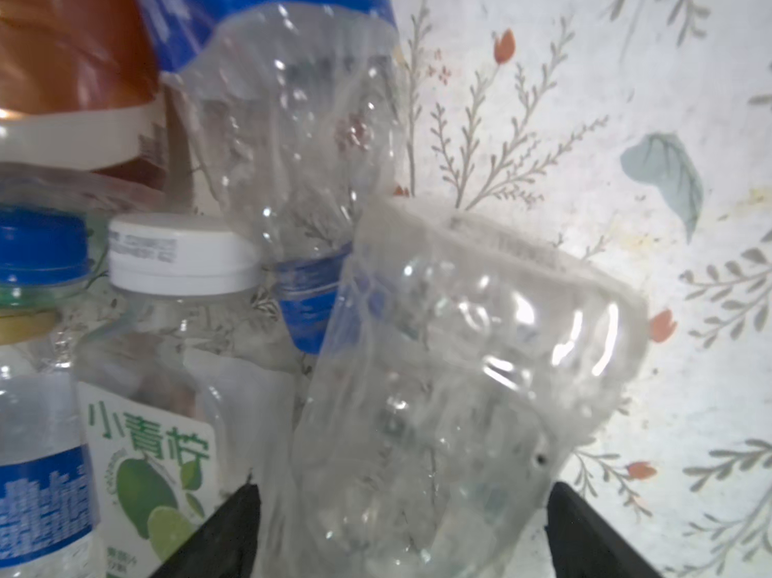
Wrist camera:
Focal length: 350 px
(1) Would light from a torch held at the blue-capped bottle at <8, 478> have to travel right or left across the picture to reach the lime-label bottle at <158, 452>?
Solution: right
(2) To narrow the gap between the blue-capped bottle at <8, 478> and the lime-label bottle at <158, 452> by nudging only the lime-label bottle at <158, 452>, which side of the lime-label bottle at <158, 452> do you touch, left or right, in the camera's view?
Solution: right
